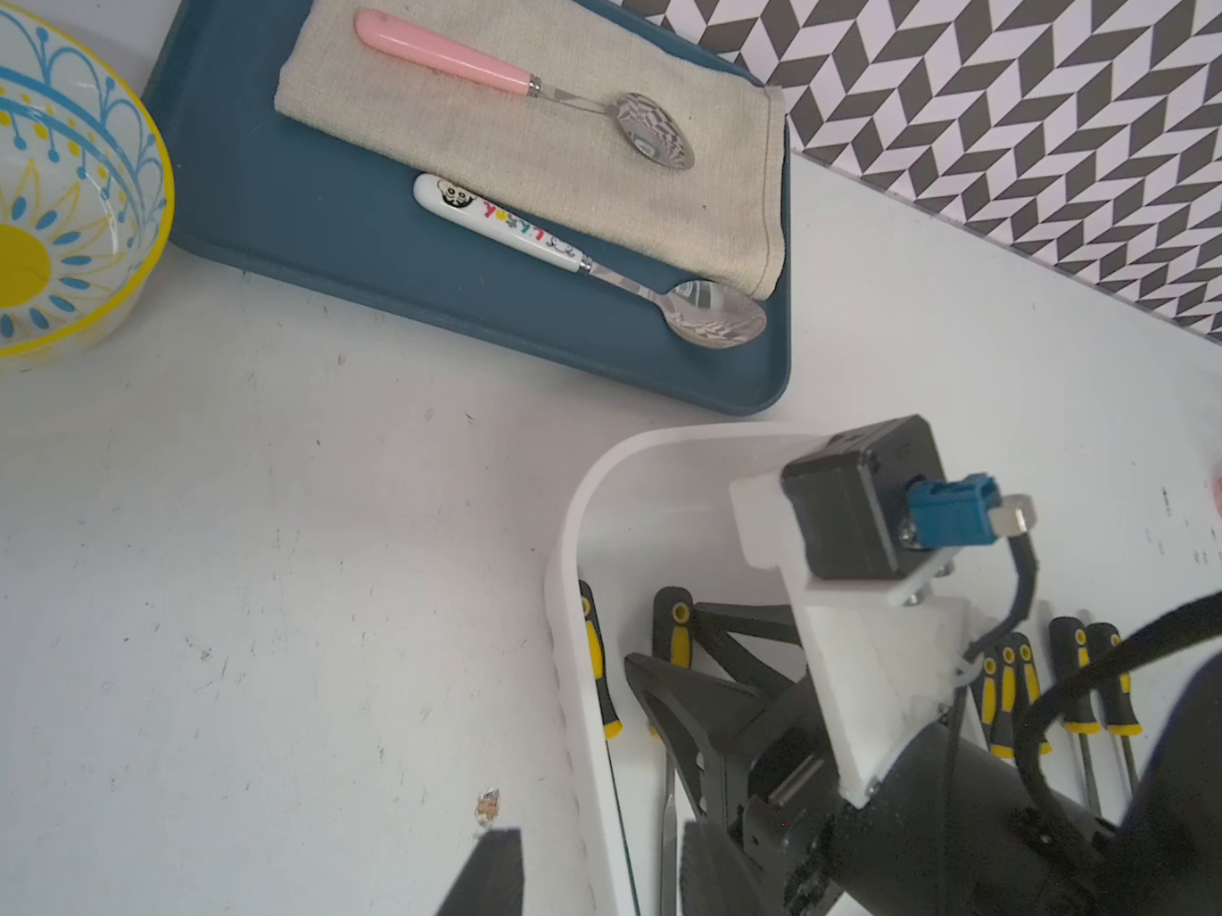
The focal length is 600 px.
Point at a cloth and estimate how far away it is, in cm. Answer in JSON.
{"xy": [549, 160], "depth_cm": 32.3}
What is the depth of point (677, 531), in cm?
29.9
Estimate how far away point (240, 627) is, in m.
0.231
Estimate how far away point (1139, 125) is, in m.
0.401
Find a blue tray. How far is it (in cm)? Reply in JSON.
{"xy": [258, 168], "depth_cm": 27.9}
